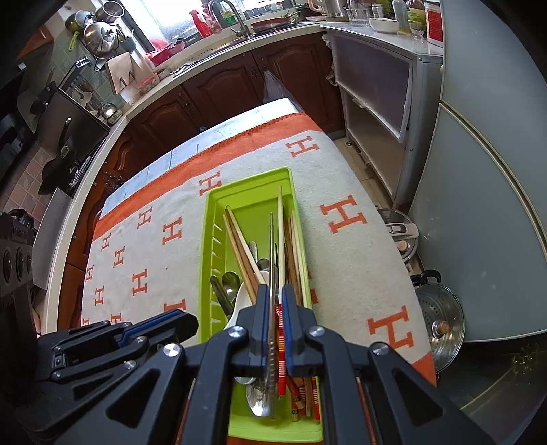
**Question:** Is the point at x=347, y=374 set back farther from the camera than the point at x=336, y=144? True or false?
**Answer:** false

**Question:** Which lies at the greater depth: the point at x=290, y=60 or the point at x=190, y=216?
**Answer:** the point at x=290, y=60

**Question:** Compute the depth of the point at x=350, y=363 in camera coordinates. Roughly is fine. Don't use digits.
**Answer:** six centimetres

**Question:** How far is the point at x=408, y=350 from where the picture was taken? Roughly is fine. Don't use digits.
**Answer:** sixteen centimetres

